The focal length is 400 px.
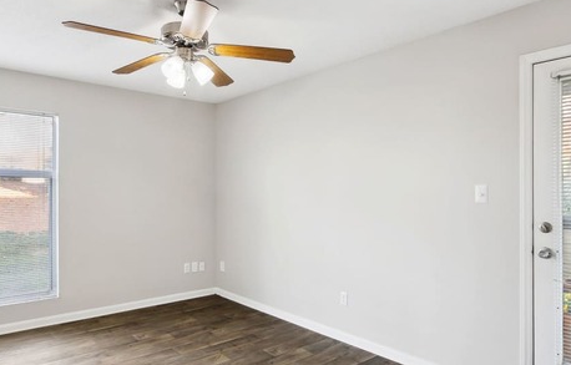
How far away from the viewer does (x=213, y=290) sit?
5.00 m

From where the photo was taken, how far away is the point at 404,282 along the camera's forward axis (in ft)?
10.2

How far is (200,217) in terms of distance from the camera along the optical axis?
4924 mm

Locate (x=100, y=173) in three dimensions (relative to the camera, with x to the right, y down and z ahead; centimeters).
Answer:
(-196, -9, 408)

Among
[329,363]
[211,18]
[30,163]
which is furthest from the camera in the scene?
[30,163]

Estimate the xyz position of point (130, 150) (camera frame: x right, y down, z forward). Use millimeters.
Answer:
(-1728, -359, 4304)

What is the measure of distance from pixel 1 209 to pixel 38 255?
1.84 feet

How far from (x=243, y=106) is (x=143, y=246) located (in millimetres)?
1985

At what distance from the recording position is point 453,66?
2.85 m

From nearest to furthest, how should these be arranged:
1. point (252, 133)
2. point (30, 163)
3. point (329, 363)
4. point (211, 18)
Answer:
point (211, 18), point (329, 363), point (30, 163), point (252, 133)

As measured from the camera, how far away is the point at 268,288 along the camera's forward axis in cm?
431

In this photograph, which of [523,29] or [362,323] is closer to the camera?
[523,29]

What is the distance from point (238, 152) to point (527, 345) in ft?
10.9

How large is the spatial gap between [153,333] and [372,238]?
217 centimetres

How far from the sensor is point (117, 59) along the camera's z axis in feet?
10.9

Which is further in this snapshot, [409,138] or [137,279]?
[137,279]

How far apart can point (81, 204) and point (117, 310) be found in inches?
47.7

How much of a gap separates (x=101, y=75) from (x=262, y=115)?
169 centimetres

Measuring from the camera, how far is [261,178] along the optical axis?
14.6ft

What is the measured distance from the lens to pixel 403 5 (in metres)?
2.49

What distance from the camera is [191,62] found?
257cm

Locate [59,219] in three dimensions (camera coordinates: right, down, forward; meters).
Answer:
(-2.26, 0.37, 3.82)

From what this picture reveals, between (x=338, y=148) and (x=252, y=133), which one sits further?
(x=252, y=133)
